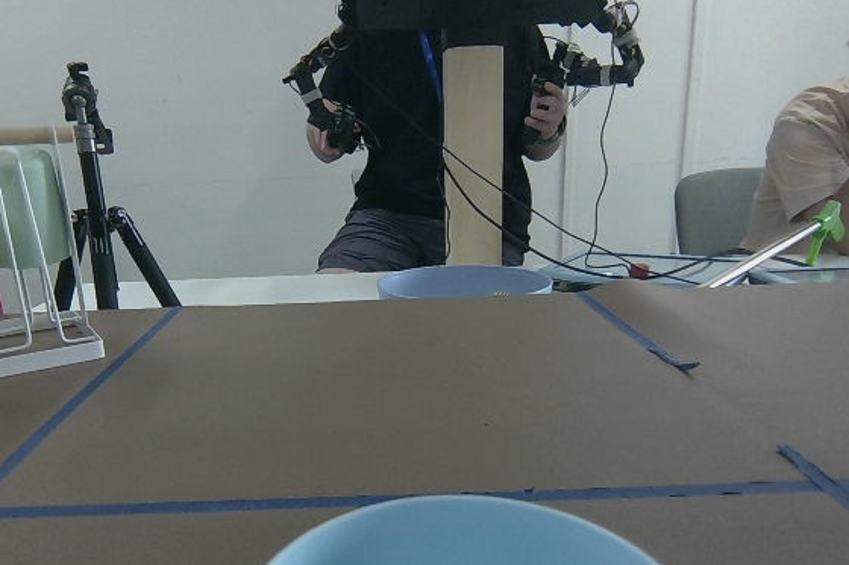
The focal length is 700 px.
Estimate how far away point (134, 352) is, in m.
0.567
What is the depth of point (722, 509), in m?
0.305
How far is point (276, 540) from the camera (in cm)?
29.7
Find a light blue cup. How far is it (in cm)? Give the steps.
Position in the image: (443, 280)
Edges: (378, 283), (550, 279)
Apparent span = √((550 - 378)² + (283 - 279)²) = 172 px
Actual span ≈ 19.8 cm
Distance from the camera = focal length × actual span / apparent span = 700 × 19.8 / 172 = 80.6 cm
